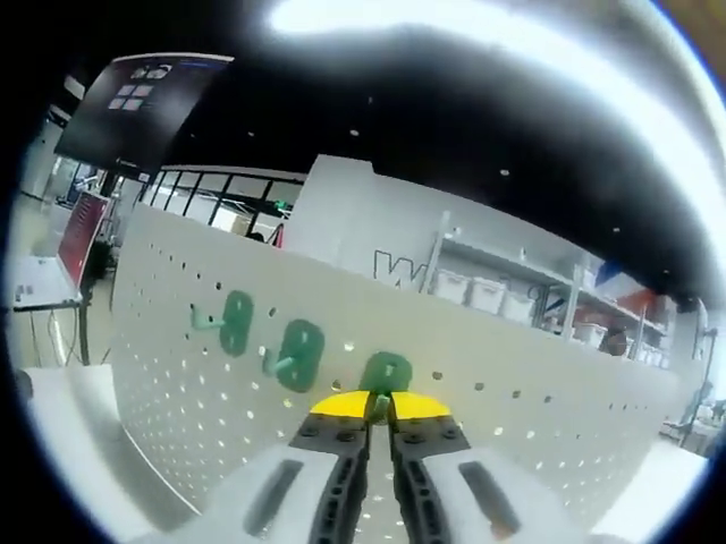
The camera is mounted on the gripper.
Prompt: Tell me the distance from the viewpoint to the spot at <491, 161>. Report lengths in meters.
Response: roughly 2.01 metres

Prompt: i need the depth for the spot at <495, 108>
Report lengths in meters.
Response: roughly 1.42 metres

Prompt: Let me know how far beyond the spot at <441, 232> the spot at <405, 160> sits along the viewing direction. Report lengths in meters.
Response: roughly 0.48 metres

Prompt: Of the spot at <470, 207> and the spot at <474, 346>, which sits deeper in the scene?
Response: the spot at <470, 207>

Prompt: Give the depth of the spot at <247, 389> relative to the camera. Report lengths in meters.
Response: roughly 0.13 metres

